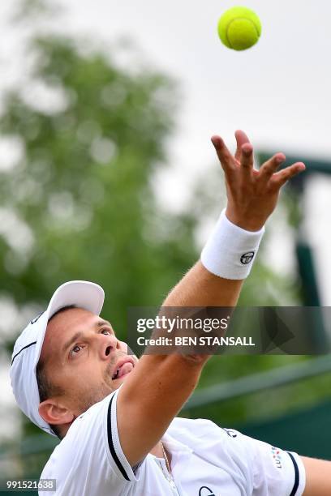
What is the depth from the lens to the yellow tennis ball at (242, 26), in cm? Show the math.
Edges: (239, 6), (239, 51)
Physical size across the view: about 18.3 cm
Size in pixels = 51 - 6 = 45 px
Focal length: about 2120 px
Depth = focal length * physical size / size in pixels = 2120 * 18.3 / 45 = 862.1 cm
